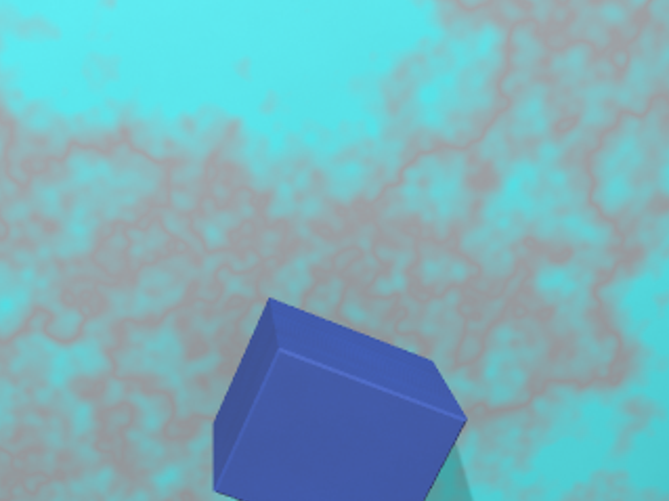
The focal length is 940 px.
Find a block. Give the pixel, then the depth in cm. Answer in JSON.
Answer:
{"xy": [334, 428], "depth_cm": 23.6}

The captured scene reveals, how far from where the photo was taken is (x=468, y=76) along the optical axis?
0.258 metres

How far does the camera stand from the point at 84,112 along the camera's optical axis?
24.7cm

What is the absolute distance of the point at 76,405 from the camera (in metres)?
0.269

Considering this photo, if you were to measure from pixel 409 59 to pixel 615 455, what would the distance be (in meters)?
0.136

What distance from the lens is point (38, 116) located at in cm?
24.6

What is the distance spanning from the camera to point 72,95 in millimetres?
246

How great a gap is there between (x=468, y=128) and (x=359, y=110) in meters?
0.030

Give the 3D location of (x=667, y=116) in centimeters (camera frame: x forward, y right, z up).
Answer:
(26.8, 9.0, 3.6)

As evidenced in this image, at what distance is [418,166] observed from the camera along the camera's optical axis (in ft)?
0.862

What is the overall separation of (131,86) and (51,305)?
6.5 cm

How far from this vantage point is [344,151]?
25.9 cm

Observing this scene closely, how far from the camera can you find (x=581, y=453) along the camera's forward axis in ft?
0.961

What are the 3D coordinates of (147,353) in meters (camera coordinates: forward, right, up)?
(0.267, -0.054, -0.030)
